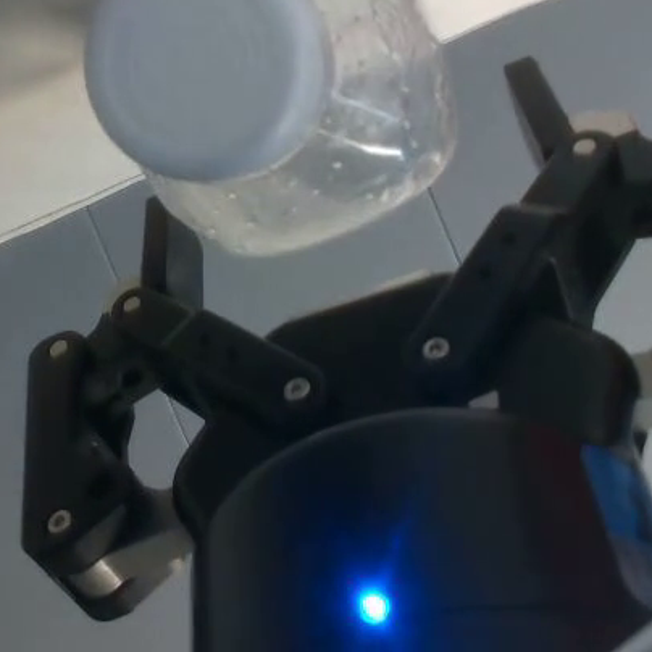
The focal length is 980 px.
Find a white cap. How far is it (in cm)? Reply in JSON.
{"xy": [208, 58], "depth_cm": 12.9}
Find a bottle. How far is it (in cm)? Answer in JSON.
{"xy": [267, 70], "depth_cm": 12.9}
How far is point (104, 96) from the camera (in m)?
0.133
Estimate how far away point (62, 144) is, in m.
0.352
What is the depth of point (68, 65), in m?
0.241
